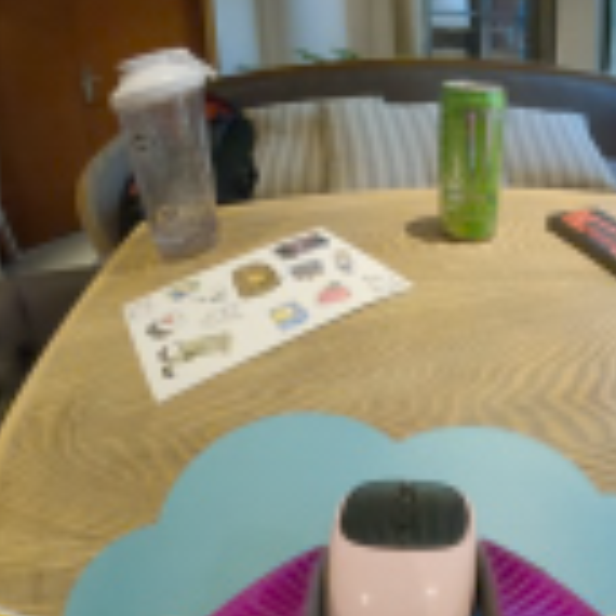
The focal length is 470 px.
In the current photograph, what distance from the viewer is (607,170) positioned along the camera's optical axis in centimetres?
103.2

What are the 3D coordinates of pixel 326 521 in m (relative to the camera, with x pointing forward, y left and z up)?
(0.209, -0.007, -0.101)

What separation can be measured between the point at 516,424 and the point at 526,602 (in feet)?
0.535

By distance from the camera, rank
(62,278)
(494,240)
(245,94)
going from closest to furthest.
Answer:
(494,240), (62,278), (245,94)

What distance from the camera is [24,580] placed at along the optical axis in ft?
0.650

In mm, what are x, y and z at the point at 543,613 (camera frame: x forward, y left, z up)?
(87, -55, -74)

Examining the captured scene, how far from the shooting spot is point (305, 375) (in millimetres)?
306

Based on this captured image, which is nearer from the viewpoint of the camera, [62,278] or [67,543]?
[67,543]

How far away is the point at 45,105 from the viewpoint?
2625 mm

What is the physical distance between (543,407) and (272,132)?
50.78 inches

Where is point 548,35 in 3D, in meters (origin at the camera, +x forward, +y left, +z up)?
(2.096, -1.251, 1.621)

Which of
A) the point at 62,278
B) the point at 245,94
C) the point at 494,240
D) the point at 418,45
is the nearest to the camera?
the point at 494,240

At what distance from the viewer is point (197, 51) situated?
257.2 cm

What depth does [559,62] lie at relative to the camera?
6.883 feet

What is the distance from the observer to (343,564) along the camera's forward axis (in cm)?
12.1

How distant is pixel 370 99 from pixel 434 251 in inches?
41.25

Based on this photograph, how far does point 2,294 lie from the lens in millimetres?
659

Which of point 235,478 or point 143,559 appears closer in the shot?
point 143,559

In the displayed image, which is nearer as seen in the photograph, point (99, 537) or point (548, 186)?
point (99, 537)

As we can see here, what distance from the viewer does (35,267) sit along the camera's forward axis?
277.2 cm

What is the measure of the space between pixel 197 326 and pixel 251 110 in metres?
1.263

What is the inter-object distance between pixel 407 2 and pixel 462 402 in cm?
252.8

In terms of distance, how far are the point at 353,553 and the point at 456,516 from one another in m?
0.034
